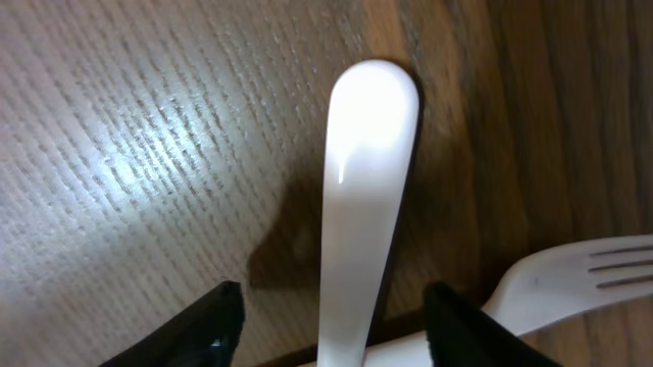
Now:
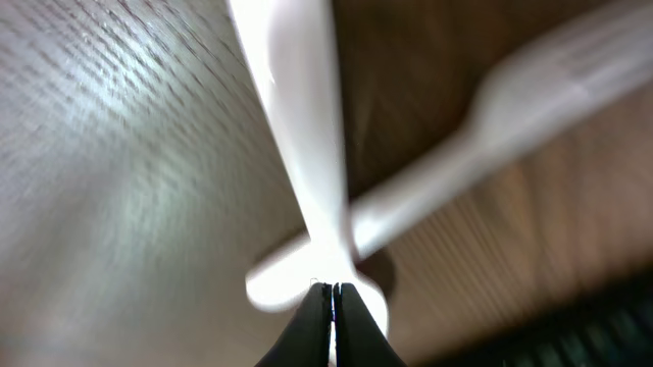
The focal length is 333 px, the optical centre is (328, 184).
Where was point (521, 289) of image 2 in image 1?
out of view
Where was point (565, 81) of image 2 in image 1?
[584, 283]
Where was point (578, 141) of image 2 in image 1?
[598, 343]
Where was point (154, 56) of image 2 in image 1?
[207, 190]
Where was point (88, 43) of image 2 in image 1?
[155, 169]
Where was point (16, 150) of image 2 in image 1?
[50, 241]
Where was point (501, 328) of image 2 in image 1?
out of view
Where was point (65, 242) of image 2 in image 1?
[50, 338]
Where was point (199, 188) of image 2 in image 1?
hidden
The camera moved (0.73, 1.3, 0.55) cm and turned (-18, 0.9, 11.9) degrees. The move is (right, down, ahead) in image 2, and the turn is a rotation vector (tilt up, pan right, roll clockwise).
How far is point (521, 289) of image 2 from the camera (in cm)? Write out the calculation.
Same point in image 1: out of view, so can't triangulate
Depth ~ 16.7 cm
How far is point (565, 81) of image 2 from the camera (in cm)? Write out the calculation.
Same point in image 1: (584, 283)
Lens distortion: small
Without the rotation = (584, 283) rotated by (18, -0.9, -11.9) degrees = (575, 124)
Parallax in y = 124 - 81 = 43 px
Pixels from centre = 124 - 184 = -60 px
Depth = (focal length * move down - pixels from centre * move ahead) / parallax = (333 * 1.3 - (-60) * 0.55) / 43 = (432.9 - (-33)) / 43 = 465.9 / 43 = 10.8 cm
